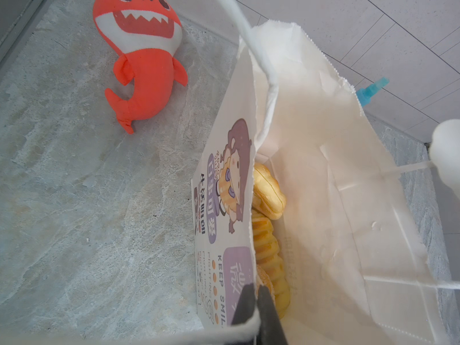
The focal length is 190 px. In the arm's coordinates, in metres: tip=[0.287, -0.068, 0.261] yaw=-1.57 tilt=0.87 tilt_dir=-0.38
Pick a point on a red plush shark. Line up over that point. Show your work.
Red plush shark: at (139, 26)
Going straight down, the gripper lands at: (228, 282)
Gap right in the picture: about -0.113 m
Gap up in the picture: about 0.320 m
Picture right, in the arm's axes = (cos(yaw), sin(yaw)) = (cos(-1.57), sin(-1.57)) = (0.001, -1.000)
Picture up, in the arm's axes = (-sin(yaw), cos(yaw)) = (1.000, 0.001)
Move = gap right * picture right + gap up * picture up = -0.113 * (0.001, -1.000) + 0.320 * (1.000, 0.001) = (0.320, 0.113) m
Goal = tip + move = (0.287, -0.068) + (0.320, 0.113) = (0.607, 0.045) m
Length of the move = sqrt(0.320^2 + 0.113^2) = 0.339 m
Lined up before moving (within 0.02 m)? 0.339 >= 0.02, so no
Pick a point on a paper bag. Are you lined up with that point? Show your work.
Paper bag: at (352, 247)
Going straight down, the gripper lands at: (228, 282)
Gap right in the picture: about 0.143 m
Gap up in the picture: about 0.021 m
Picture right, in the arm's axes = (cos(yaw), sin(yaw)) = (cos(-1.57), sin(-1.57)) = (0.001, -1.000)
Picture up, in the arm's axes = (-sin(yaw), cos(yaw)) = (1.000, 0.001)
Move = gap right * picture right + gap up * picture up = 0.143 * (0.001, -1.000) + 0.021 * (1.000, 0.001) = (0.021, -0.143) m
Goal = tip + move = (0.287, -0.068) + (0.021, -0.143) = (0.308, -0.211) m
Length of the move = sqrt(0.021^2 + (-0.143)^2) = 0.145 m
Lined up (within 0.02 m)? 0.145 >= 0.02, so no
